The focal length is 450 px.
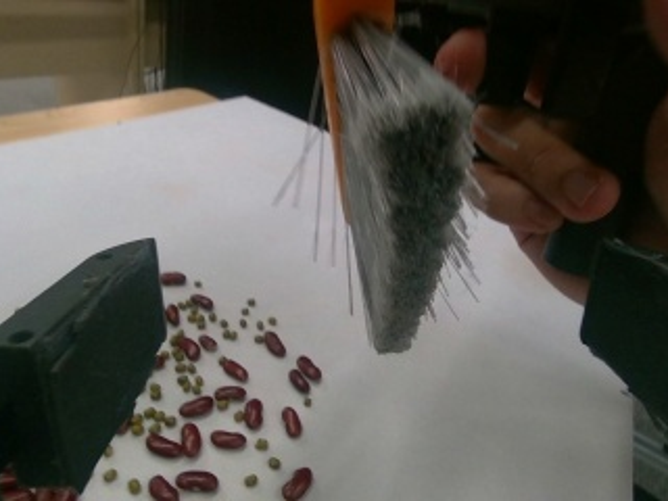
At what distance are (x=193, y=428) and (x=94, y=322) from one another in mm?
151

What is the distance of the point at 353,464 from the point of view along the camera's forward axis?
8.22 inches

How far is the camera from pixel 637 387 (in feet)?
0.275

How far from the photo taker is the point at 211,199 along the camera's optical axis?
1.237 feet

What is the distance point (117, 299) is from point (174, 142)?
16.21 inches

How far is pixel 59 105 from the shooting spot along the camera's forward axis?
152.5cm

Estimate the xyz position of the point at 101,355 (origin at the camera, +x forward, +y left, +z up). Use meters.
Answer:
(0.069, 0.036, -0.016)

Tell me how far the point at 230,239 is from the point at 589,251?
0.794 feet

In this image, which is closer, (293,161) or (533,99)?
(533,99)

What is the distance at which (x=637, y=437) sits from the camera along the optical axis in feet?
0.857

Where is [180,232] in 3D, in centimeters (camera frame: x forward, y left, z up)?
(32.8, 11.2, 1.3)

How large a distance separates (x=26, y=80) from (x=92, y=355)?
1722 mm

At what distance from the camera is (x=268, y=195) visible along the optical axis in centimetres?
40.3

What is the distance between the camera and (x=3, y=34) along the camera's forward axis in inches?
50.94

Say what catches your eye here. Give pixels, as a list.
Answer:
- bristles (406,197)

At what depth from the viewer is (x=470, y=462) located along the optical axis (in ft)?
0.731

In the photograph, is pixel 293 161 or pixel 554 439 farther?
pixel 293 161

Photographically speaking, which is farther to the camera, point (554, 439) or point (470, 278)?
point (470, 278)
